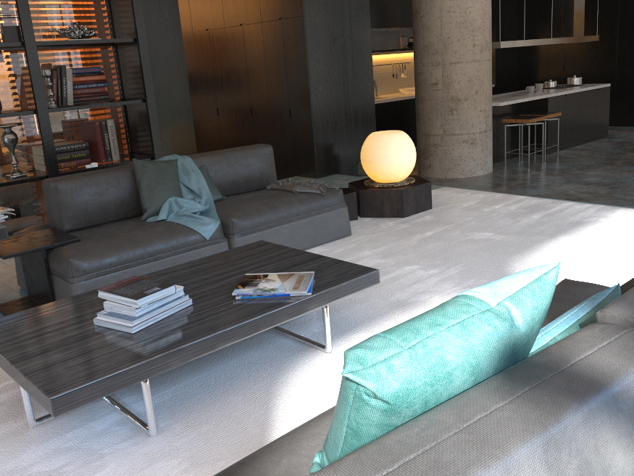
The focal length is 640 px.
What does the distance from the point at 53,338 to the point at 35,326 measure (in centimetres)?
19

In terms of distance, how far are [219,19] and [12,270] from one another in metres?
4.41

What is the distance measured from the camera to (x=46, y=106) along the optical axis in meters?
5.07

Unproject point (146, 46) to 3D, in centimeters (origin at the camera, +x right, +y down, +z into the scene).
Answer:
(-147, -164, 553)

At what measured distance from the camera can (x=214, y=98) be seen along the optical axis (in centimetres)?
826

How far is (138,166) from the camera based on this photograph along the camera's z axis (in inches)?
162

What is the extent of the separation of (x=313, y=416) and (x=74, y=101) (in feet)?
13.8

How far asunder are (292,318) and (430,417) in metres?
1.59

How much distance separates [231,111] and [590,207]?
4633mm

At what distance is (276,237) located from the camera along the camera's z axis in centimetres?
425

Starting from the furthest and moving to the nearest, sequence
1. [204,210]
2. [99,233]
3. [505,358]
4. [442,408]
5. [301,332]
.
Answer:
1. [204,210]
2. [99,233]
3. [301,332]
4. [505,358]
5. [442,408]

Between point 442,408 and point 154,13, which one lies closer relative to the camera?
point 442,408

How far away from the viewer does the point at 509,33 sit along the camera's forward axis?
13.7 m

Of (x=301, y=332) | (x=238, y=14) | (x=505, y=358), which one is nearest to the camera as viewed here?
(x=505, y=358)

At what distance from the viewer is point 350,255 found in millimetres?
4235

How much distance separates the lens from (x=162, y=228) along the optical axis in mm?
3819

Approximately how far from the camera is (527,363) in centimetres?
122

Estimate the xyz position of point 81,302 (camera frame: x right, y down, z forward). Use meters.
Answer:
(-1.03, 0.28, 2.85)

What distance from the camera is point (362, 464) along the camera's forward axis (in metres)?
0.96

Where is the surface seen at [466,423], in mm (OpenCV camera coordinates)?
(242, 299, 1035)

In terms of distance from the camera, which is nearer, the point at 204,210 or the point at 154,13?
the point at 204,210

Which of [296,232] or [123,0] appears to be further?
[123,0]

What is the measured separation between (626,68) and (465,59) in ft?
18.9
